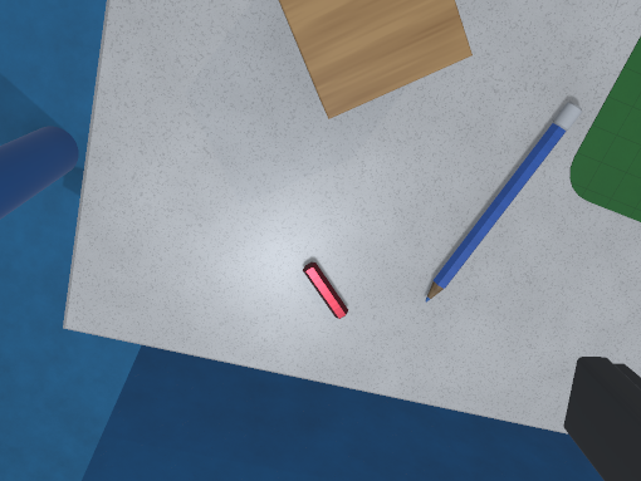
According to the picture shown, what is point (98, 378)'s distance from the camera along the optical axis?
1.256 m

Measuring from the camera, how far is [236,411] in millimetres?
741

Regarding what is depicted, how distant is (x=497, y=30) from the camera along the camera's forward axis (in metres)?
0.287

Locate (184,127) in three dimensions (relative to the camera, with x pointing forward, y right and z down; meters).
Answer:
(0.293, -0.067, -0.055)

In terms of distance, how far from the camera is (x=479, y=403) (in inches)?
14.06

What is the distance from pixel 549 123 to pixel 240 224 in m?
0.162

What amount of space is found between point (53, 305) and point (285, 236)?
3.377 ft

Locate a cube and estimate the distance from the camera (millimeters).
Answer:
[368,19], 226 millimeters

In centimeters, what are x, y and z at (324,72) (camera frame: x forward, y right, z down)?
(23.1, 0.1, -6.4)

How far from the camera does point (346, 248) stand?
319 mm

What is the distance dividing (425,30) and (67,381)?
48.58 inches

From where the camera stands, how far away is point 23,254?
115.3 centimetres

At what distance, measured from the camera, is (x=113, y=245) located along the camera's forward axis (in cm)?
31.2

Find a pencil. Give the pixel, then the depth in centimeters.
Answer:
(505, 196), 30.6 centimeters

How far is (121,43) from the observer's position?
27.9cm
